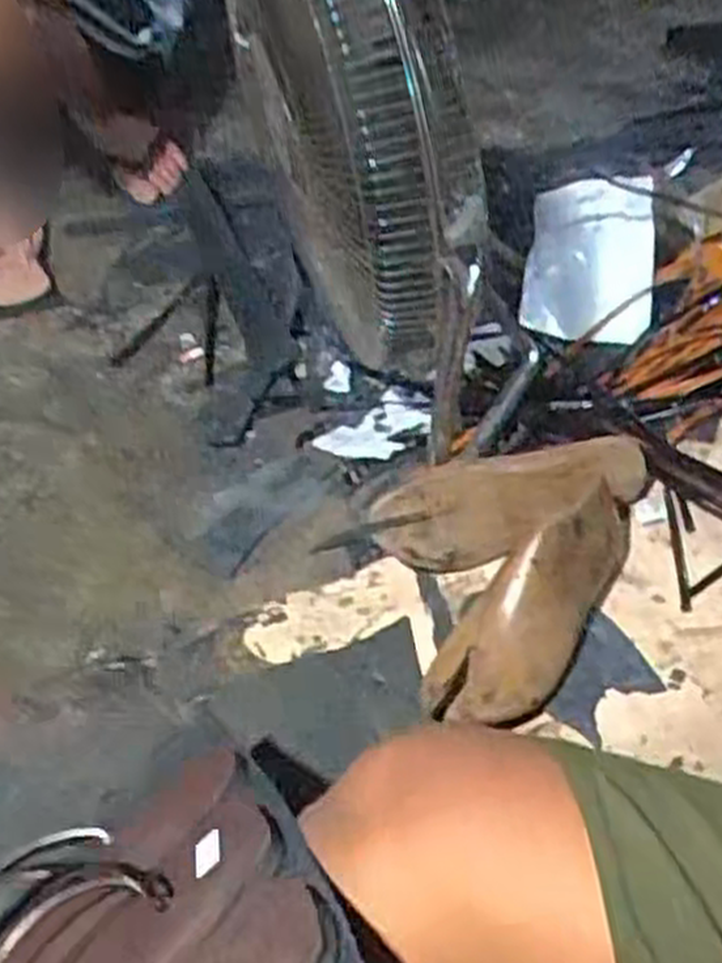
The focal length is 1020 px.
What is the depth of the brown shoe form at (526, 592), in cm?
70.9
